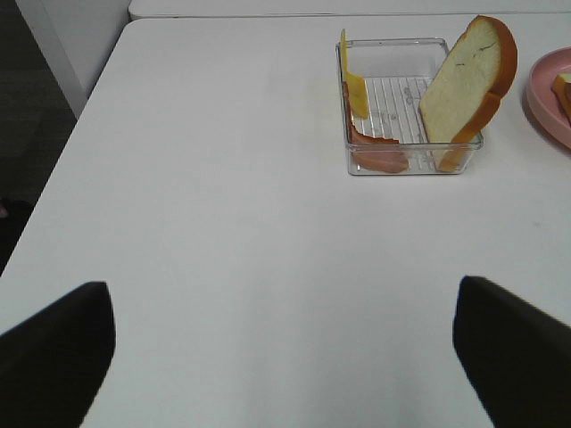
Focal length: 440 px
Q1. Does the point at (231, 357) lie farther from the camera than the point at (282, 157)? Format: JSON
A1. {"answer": false}

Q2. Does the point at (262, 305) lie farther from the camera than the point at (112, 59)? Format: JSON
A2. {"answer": false}

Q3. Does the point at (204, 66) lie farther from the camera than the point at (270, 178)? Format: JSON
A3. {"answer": true}

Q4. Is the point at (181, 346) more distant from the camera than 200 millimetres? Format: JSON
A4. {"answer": true}

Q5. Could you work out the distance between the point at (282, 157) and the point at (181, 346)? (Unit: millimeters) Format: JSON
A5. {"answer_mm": 228}

